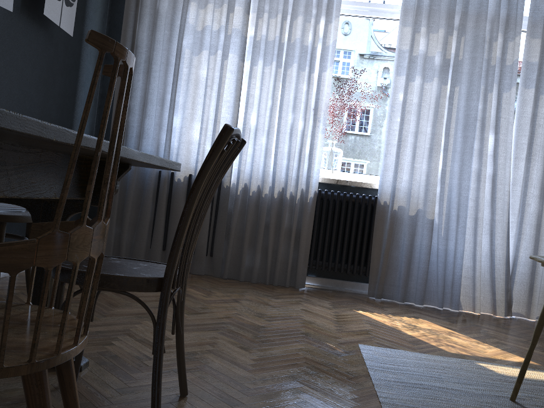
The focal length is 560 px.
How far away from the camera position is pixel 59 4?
3.31 metres

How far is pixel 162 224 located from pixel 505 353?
8.07 ft

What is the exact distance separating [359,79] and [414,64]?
1.81 feet

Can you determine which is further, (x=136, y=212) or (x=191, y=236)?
(x=136, y=212)

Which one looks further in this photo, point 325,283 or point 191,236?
point 325,283

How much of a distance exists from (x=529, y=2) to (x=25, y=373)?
15.3ft

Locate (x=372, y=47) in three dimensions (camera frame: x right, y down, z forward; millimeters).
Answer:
(793, -1243, 4429)

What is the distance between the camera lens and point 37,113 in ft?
11.2

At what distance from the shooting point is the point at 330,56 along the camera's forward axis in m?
4.05

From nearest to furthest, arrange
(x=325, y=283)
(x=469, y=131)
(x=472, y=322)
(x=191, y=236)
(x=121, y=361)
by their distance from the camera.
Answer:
1. (x=191, y=236)
2. (x=121, y=361)
3. (x=472, y=322)
4. (x=469, y=131)
5. (x=325, y=283)

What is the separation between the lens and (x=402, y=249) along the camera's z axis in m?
4.02

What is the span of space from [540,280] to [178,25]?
3.20 meters

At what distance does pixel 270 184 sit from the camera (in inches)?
161

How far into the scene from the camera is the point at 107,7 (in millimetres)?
4330

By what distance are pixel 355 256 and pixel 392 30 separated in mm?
1821

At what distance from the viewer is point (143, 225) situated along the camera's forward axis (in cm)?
414

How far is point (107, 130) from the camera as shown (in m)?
4.34

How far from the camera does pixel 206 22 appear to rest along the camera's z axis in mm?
4147

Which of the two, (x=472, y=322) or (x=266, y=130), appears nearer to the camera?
(x=472, y=322)

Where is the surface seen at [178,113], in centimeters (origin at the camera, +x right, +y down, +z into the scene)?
(-71, -68, 417)

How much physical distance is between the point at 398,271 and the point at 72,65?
2.73 metres

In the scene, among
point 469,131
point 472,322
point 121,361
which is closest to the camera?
point 121,361

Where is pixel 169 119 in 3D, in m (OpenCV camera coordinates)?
(-0.77, -0.63, 4.12)
